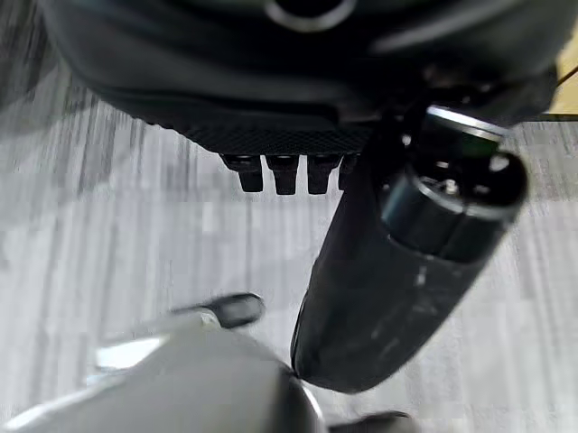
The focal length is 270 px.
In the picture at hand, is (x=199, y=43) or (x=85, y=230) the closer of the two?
(x=199, y=43)

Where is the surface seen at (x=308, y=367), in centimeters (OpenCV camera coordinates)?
(0.1, 4.2, 8.3)

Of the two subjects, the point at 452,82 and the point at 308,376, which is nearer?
the point at 452,82

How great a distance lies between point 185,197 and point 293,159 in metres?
0.578

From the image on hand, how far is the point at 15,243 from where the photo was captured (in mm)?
587

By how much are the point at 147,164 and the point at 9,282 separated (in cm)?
37.5

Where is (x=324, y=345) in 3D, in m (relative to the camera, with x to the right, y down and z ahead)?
(0.006, 0.031, 0.074)

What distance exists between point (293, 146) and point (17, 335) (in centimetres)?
78.2

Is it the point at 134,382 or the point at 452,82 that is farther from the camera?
the point at 134,382

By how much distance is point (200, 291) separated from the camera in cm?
58.4

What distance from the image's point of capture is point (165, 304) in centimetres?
57.4

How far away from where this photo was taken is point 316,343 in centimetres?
7.6

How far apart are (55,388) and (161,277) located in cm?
28.2

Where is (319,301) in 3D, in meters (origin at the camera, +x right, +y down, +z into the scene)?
(0.004, 0.019, 0.070)

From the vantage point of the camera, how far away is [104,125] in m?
0.664

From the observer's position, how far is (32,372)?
53.3cm

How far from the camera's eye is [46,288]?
1.872 feet

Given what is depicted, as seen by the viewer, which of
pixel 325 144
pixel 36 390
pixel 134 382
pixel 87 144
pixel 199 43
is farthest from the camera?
pixel 87 144

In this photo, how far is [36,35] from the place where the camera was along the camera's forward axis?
718 mm

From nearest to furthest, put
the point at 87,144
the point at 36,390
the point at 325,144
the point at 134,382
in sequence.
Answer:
1. the point at 325,144
2. the point at 134,382
3. the point at 36,390
4. the point at 87,144

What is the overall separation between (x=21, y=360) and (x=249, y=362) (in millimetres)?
675

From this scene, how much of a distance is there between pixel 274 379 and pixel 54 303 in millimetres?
650

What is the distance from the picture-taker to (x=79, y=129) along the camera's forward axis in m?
0.657
